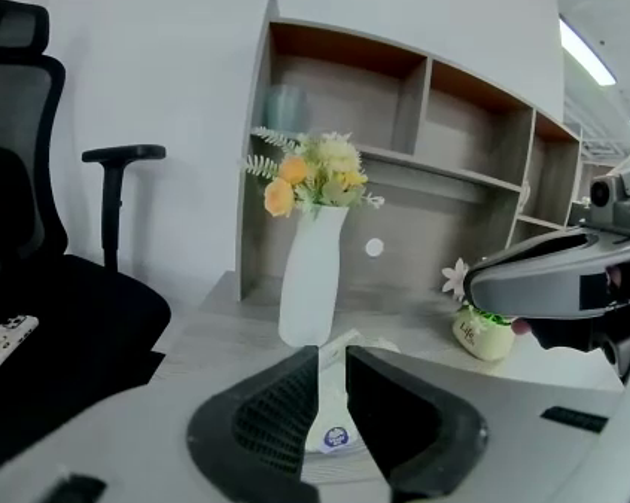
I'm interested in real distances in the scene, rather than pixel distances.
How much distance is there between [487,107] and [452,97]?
0.11 meters

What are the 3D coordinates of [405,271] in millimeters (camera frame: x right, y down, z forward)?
(254, 59, 601)

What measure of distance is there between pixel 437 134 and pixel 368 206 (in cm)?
25.8

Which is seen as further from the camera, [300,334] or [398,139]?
[398,139]

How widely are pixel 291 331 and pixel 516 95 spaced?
68.3 centimetres

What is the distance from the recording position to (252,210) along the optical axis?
1.566 ft

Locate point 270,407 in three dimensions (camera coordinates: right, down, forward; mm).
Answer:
(-17, 56, 73)

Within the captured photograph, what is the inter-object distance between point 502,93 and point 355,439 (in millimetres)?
682

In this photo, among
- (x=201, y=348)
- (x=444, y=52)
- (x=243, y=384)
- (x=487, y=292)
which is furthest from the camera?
(x=444, y=52)

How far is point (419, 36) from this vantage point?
0.39 metres

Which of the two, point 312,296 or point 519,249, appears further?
point 312,296

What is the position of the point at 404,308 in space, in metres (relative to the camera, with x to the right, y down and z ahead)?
(0.215, 0.142, 0.514)

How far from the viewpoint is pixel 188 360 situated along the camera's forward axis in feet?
0.97

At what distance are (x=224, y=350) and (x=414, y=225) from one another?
1.692 feet

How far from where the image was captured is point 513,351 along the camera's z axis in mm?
359

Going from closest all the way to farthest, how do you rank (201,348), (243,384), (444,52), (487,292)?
(243,384), (487,292), (201,348), (444,52)

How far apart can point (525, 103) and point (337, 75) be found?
45.5 cm

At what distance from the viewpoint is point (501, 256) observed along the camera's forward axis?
12.0 centimetres

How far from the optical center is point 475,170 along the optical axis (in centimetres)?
50.7

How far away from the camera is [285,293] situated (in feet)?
1.12

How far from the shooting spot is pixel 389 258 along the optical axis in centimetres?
58.6

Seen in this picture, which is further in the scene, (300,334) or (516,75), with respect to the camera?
(516,75)

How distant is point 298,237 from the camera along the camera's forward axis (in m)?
0.32
